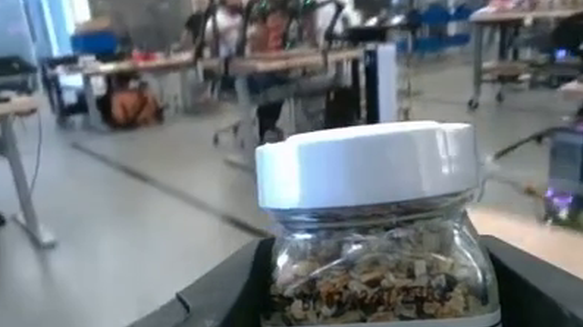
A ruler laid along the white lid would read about 41 mm.
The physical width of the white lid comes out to 13 mm.
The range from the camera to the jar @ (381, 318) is 81 mm.
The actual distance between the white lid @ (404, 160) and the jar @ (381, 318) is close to 27 mm.
